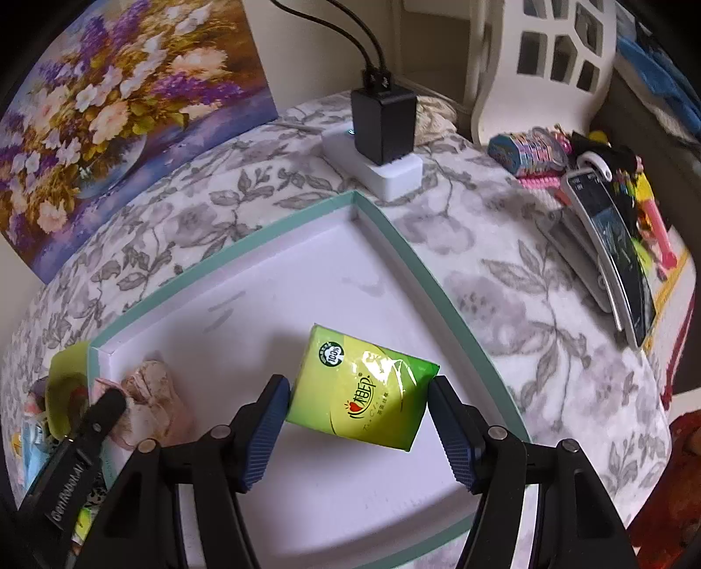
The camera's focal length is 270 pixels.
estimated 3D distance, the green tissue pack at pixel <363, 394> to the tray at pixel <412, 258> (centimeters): 9.8
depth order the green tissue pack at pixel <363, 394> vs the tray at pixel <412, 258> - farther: tray
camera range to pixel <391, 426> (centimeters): 11.0
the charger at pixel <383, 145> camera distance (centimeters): 18.9
